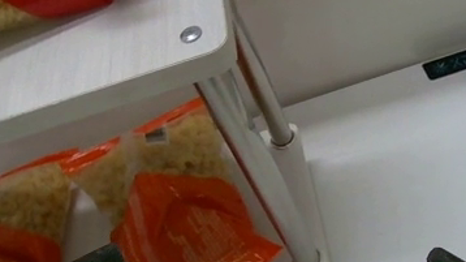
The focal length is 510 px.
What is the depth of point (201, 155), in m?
0.56
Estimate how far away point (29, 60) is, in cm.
29.1
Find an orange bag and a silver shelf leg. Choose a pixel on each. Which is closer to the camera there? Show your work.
Orange bag: at (188, 241), depth ≈ 48.6 cm
Silver shelf leg: at (220, 91), depth ≈ 29.4 cm
Comparison: 29.4 < 48.6
Closer to the camera: silver shelf leg
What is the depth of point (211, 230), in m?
0.48
